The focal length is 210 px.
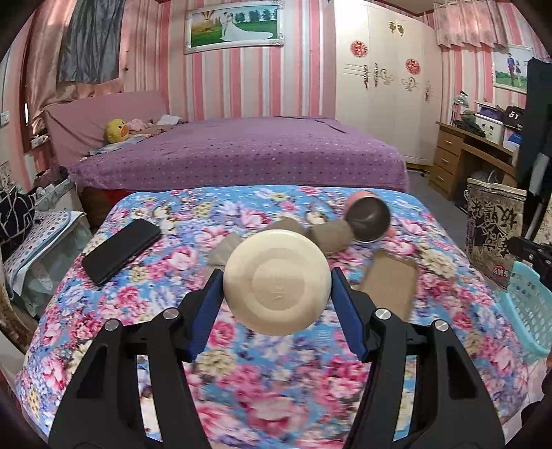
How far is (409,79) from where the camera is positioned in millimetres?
1778

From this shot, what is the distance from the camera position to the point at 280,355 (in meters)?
0.17

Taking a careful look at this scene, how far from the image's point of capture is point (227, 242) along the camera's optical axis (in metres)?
0.27

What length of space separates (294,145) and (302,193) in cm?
63.1

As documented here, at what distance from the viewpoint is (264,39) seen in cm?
203.0

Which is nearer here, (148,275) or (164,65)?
(148,275)

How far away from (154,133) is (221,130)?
814mm

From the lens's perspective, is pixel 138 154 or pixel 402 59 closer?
pixel 138 154

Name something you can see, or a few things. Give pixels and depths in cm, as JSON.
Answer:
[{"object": "black phone", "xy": [122, 250], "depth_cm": 27.3}, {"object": "round cream soap bar", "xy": [276, 282], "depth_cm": 10.3}, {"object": "floral-cloth table", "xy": [104, 311], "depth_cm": 18.9}]

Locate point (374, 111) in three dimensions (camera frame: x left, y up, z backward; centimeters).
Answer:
(-112.5, 124.4, -202.8)

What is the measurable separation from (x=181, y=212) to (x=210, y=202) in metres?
0.06

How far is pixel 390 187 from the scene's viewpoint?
100.3 cm

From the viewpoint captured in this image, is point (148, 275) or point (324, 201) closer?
point (148, 275)

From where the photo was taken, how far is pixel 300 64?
7.391 feet

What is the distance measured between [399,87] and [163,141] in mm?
2534

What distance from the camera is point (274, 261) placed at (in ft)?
0.35

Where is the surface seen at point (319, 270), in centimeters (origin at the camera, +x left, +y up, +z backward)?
(-2.3, -2.6, -10.6)

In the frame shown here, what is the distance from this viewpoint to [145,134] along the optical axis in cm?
159.0
